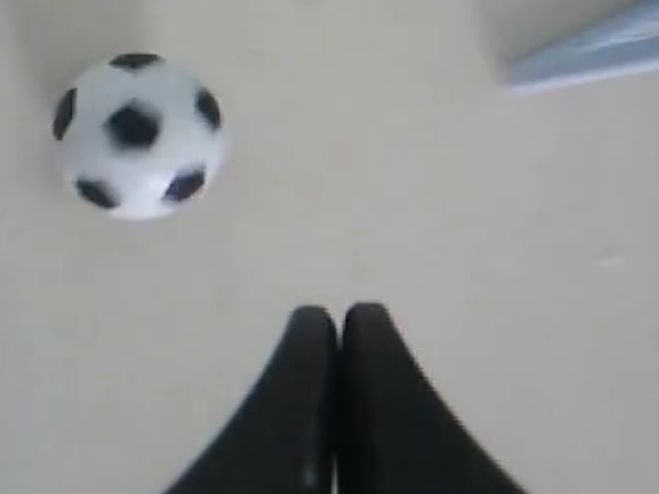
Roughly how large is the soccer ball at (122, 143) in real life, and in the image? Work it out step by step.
Real size: about 3.7 cm
Edges: (66, 172), (216, 97)
Size in the image = sqrt((216 - 66)^2 + (172 - 97)^2) = 168 px
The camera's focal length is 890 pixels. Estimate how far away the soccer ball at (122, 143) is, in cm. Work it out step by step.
Depth = focal length * real size / size in the image = 890 * 3.7 / 168 = 19.6 cm
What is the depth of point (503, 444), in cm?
25.0
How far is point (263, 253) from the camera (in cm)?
21.2
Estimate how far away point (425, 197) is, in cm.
23.9
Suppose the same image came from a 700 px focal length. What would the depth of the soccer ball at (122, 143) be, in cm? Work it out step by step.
Depth = focal length * real size / size in the image = 700 * 3.7 / 168 = 15.4 cm
